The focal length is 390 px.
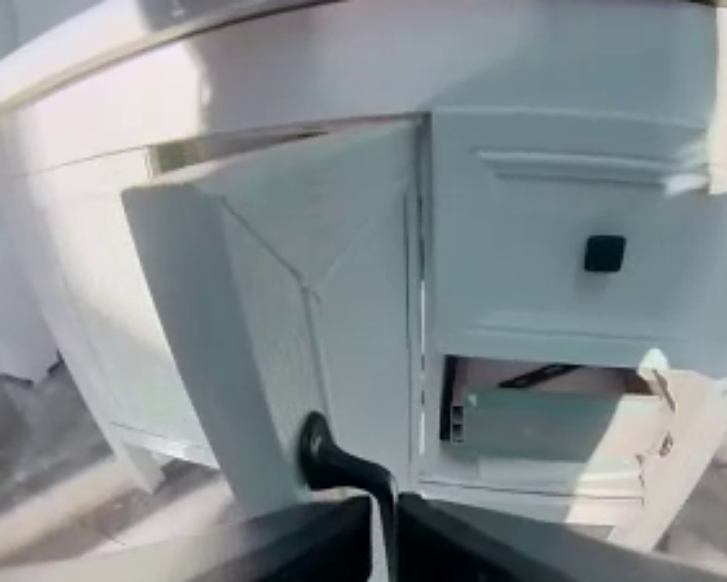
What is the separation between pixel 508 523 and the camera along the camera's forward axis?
0.261 feet

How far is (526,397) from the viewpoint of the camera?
0.397m

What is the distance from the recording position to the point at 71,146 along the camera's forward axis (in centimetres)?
39.5

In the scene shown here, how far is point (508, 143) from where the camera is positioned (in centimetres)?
26.9

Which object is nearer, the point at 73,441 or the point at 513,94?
the point at 513,94

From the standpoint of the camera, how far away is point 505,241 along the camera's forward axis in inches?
11.92

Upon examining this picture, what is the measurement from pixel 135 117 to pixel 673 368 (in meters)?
0.583

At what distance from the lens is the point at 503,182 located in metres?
0.283

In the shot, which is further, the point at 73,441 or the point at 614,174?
the point at 73,441

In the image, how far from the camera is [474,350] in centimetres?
35.7

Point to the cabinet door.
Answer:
(275,311)

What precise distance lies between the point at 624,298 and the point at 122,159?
51.6 centimetres

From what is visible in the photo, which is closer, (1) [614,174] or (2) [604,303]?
(1) [614,174]

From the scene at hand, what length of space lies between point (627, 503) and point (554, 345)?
1.013 feet

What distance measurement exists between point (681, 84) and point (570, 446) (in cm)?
39.4

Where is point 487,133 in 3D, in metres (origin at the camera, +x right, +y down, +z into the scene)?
(0.091, -0.118, 0.271)

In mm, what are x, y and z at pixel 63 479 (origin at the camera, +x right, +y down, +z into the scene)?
(-810, 497, 851)

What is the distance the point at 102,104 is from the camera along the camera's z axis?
0.359 meters
